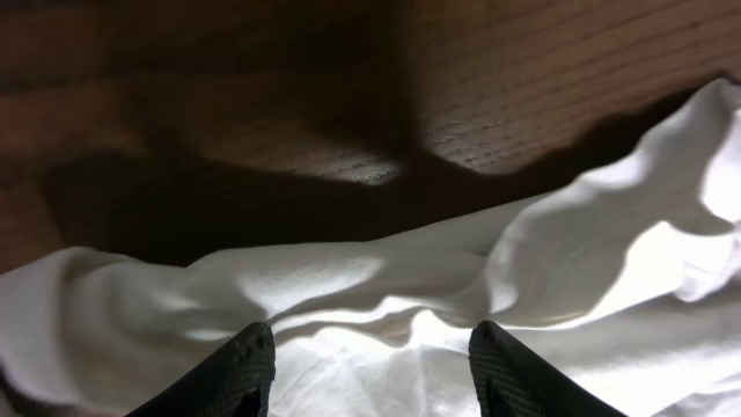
Determine how far the end effector tips are from the white garment at <593, 265>. (in m) Round it. Just the number.
Answer:
0.06
